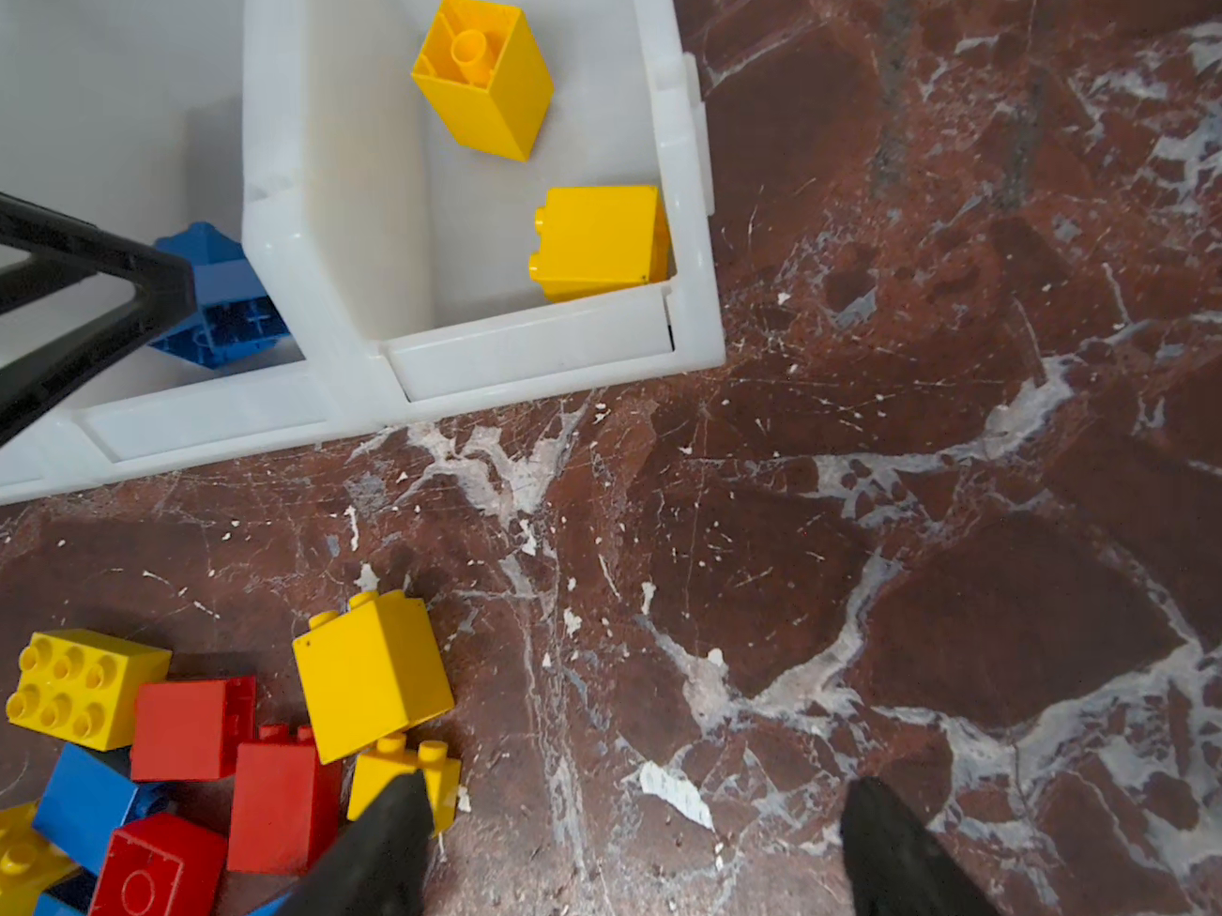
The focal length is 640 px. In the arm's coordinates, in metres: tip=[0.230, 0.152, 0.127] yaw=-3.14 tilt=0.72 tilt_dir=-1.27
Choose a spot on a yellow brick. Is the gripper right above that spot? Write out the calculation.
Yellow brick: at (83, 670)
Where the gripper would land: (711, 687)
Error right in the picture ≈ -0.234 m
Error up in the picture ≈ 0.002 m
Picture right, in the arm's axes = (cos(yaw), sin(yaw)) = (cos(-3.14), sin(-3.14)) = (-1.000, -0.002)
Picture up, in the arm's axes = (-sin(yaw), cos(yaw)) = (0.002, -1.000)
Move = error right * picture right + error up * picture up = -0.234 * (-1.000, -0.002) + 0.002 * (0.002, -1.000) = (0.234, -0.002) m
Goal = tip + move = (0.230, 0.152) + (0.234, -0.002) = (0.464, 0.150) m
Distance to move = sqrt(0.234^2 + (-0.002)^2) = 0.234 m
Lined up (within 0.02 m)? 0.234 >= 0.02, so no
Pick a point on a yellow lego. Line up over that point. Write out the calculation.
Yellow lego: at (477, 72)
Where the gripper would land: (711, 687)
Error right in the picture ≈ -0.071 m
Error up in the picture ≈ 0.197 m
Picture right, in the arm's axes = (cos(yaw), sin(yaw)) = (cos(-3.14), sin(-3.14)) = (-1.000, -0.002)
Picture up, in the arm's axes = (-sin(yaw), cos(yaw)) = (0.002, -1.000)
Move = error right * picture right + error up * picture up = -0.071 * (-1.000, -0.002) + 0.197 * (0.002, -1.000) = (0.071, -0.197) m
Goal = tip + move = (0.230, 0.152) + (0.071, -0.197) = (0.301, -0.045) m
Distance to move = sqrt(0.071^2 + (-0.197)^2) = 0.209 m
Lined up before the move (within 0.02 m)? 0.209 >= 0.02, so no
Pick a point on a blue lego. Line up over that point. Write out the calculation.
Blue lego: at (96, 800)
Where the gripper would land: (711, 687)
Error right in the picture ≈ -0.224 m
Error up in the picture ≈ -0.041 m
Picture right, in the arm's axes = (cos(yaw), sin(yaw)) = (cos(-3.14), sin(-3.14)) = (-1.000, -0.002)
Picture up, in the arm's axes = (-sin(yaw), cos(yaw)) = (0.002, -1.000)
Move = error right * picture right + error up * picture up = -0.224 * (-1.000, -0.002) + (-0.041) * (0.002, -1.000) = (0.224, 0.041) m
Goal = tip + move = (0.230, 0.152) + (0.224, 0.041) = (0.454, 0.193) m
Distance to move = sqrt(0.224^2 + 0.041^2) = 0.228 m
Lined up before the move (within 0.02 m)? 0.228 >= 0.02, so no
